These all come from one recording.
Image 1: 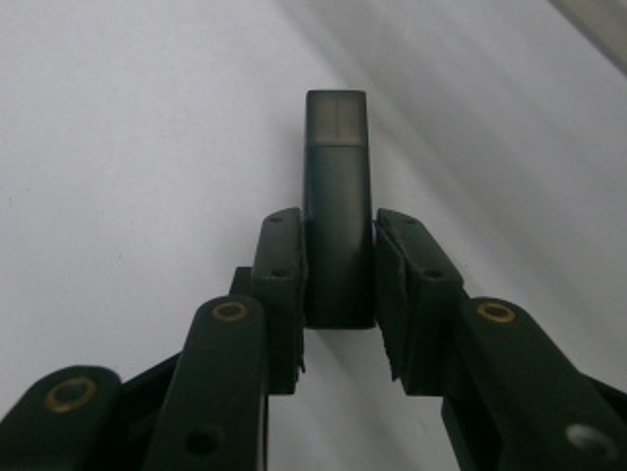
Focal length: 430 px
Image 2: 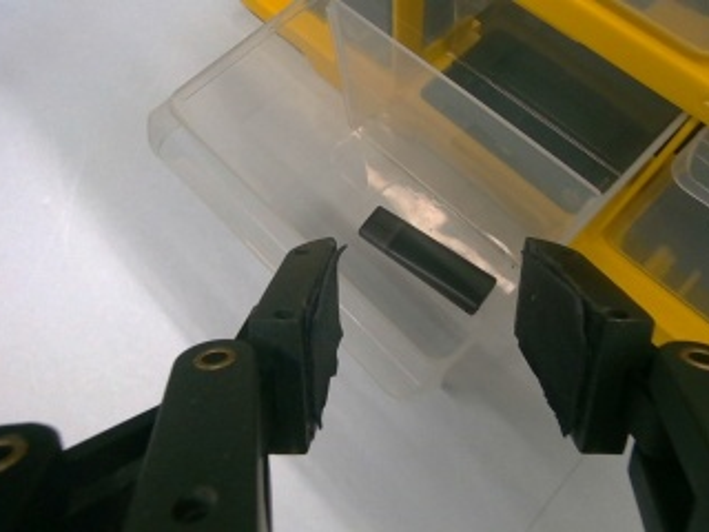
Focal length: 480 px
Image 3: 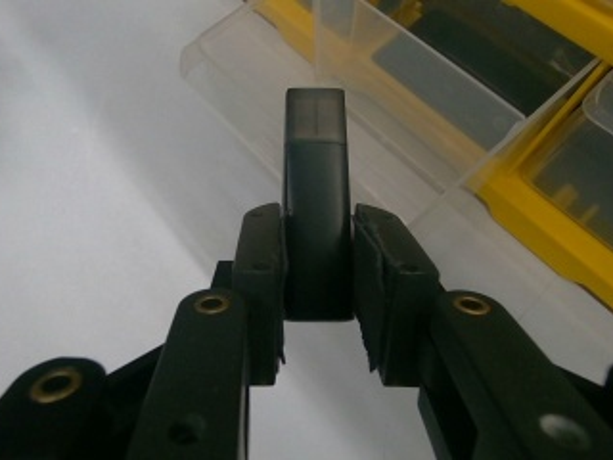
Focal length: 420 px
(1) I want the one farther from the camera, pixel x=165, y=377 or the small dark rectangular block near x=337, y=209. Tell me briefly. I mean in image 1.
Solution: The small dark rectangular block near x=337, y=209, by depth.
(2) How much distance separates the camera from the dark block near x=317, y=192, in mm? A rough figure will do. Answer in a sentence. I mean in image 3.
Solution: The camera is 96 mm from the dark block near x=317, y=192.
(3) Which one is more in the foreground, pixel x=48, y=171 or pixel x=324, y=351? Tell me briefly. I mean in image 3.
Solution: Closer: pixel x=324, y=351
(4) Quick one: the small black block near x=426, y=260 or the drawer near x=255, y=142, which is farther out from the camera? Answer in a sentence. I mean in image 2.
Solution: That would be the drawer.
